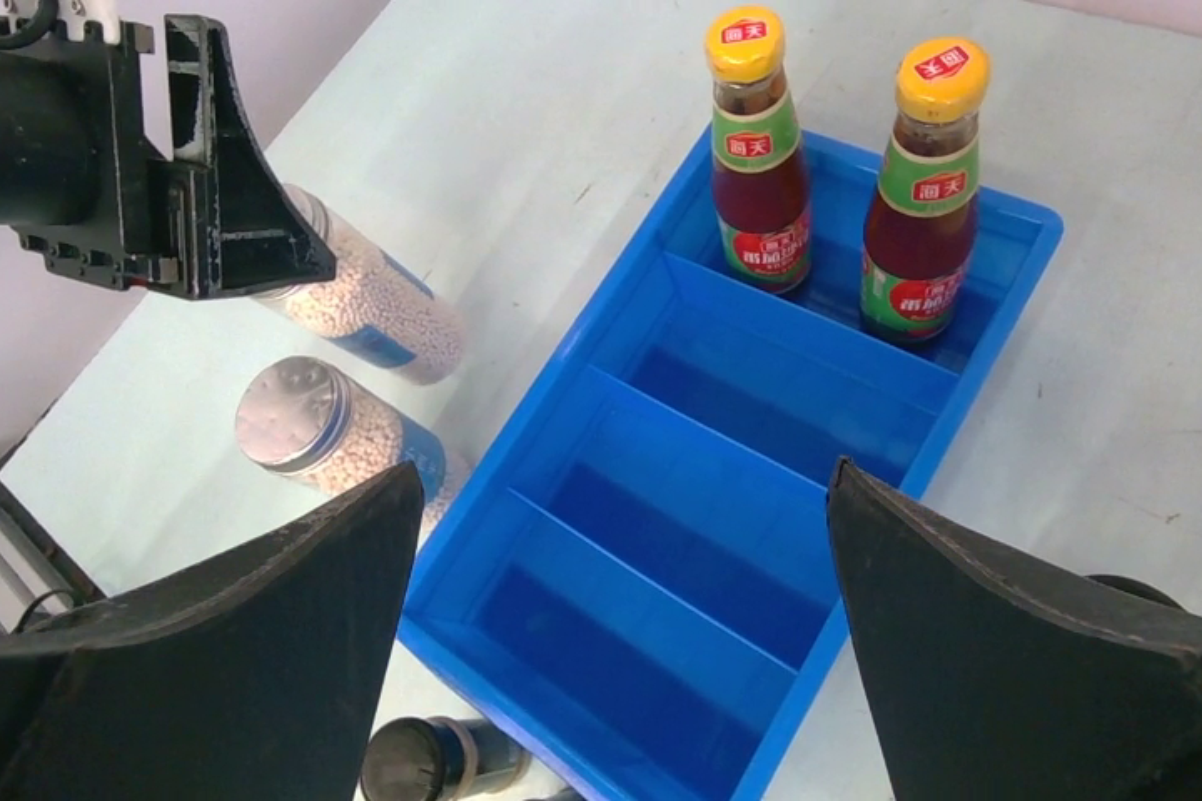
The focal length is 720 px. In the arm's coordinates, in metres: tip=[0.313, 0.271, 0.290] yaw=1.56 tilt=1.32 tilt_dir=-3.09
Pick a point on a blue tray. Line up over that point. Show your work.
Blue tray: at (625, 608)
Going straight down, the gripper lands at: (758, 629)
Offset right in the image: about -0.074 m
Offset up in the image: about 0.015 m
Image right, in the arm's axes = (cos(yaw), sin(yaw)) = (cos(1.56), sin(1.56)) = (0.011, 1.000)
Image up, in the arm's axes = (-sin(yaw), cos(yaw)) = (-1.000, 0.011)
Move = offset right * image right + offset up * image up = -0.074 * (0.011, 1.000) + 0.015 * (-1.000, 0.011) = (-0.016, -0.074) m
New position = tip + move = (0.313, 0.271) + (-0.016, -0.074) = (0.297, 0.197) m
Length of the move = sqrt((-0.016)^2 + (-0.074)^2) = 0.076 m
Lined up already (within 0.02 m)? 0.076 >= 0.02, so no
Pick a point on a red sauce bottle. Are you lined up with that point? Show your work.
Red sauce bottle: at (757, 141)
Going straight down, the gripper lands at: (758, 629)
Offset right in the image: about 0.031 m
Offset up in the image: about 0.198 m
Image right, in the arm's axes = (cos(yaw), sin(yaw)) = (cos(1.56), sin(1.56)) = (0.011, 1.000)
Image up, in the arm's axes = (-sin(yaw), cos(yaw)) = (-1.000, 0.011)
Move = offset right * image right + offset up * image up = 0.031 * (0.011, 1.000) + 0.198 * (-1.000, 0.011) = (-0.198, 0.033) m
New position = tip + move = (0.313, 0.271) + (-0.198, 0.033) = (0.115, 0.304) m
Length of the move = sqrt((-0.198)^2 + 0.033^2) = 0.201 m
Lined up (within 0.02 m)? 0.201 >= 0.02, so no
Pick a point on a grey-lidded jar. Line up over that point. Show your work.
Grey-lidded jar: at (324, 434)
Going straight down, the gripper lands at: (758, 629)
Offset right in the image: about -0.180 m
Offset up in the image: about 0.078 m
Image right, in the arm's axes = (cos(yaw), sin(yaw)) = (cos(1.56), sin(1.56)) = (0.011, 1.000)
Image up, in the arm's axes = (-sin(yaw), cos(yaw)) = (-1.000, 0.011)
Move = offset right * image right + offset up * image up = -0.180 * (0.011, 1.000) + 0.078 * (-1.000, 0.011) = (-0.080, -0.179) m
New position = tip + move = (0.313, 0.271) + (-0.080, -0.179) = (0.233, 0.092) m
Length of the move = sqrt((-0.080)^2 + (-0.179)^2) = 0.196 m
Lined up already (within 0.02 m)? 0.196 >= 0.02, so no
